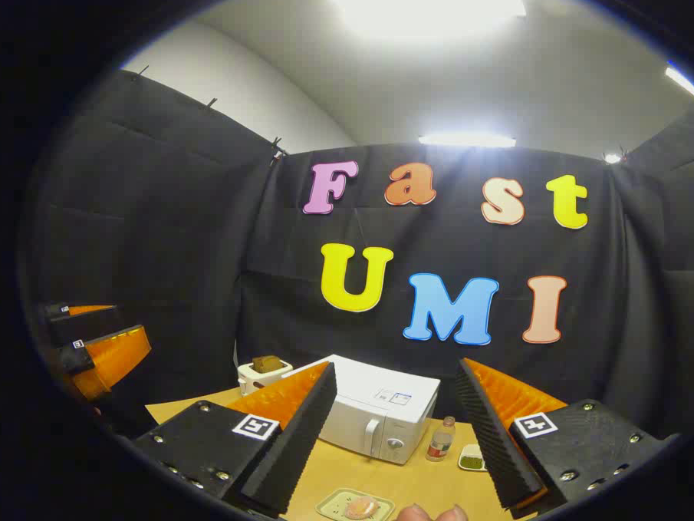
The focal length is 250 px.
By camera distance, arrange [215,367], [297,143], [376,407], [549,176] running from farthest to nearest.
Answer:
[297,143]
[215,367]
[549,176]
[376,407]

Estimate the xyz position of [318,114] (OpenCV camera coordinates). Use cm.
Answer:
(-41.5, -185.8, 232.4)

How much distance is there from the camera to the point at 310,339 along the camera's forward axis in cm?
107.6

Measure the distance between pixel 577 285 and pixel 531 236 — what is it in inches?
11.54

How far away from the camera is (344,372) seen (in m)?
0.698

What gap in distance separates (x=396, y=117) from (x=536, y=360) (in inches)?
111.74

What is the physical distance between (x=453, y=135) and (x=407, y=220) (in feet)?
7.280

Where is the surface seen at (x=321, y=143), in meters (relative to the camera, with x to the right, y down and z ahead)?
(-0.343, -1.472, 2.470)

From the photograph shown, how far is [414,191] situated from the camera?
1001 millimetres

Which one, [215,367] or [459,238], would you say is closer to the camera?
[459,238]

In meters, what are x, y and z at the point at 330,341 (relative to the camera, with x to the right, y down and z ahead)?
(-0.082, 0.405, 1.033)

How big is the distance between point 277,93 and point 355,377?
2634mm

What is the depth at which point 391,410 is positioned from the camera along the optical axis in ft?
1.560

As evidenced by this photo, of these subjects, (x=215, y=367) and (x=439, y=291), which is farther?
(x=215, y=367)

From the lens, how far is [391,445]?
428 millimetres

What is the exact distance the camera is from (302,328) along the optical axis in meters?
1.102

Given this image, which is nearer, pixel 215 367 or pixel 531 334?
pixel 531 334

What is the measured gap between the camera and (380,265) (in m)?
1.001

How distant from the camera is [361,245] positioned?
3.480ft

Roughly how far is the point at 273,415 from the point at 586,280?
1.057 metres

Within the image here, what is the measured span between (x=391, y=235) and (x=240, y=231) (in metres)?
0.812

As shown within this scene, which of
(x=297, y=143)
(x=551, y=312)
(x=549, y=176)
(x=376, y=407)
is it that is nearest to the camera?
(x=376, y=407)

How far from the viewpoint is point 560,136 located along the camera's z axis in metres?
1.532
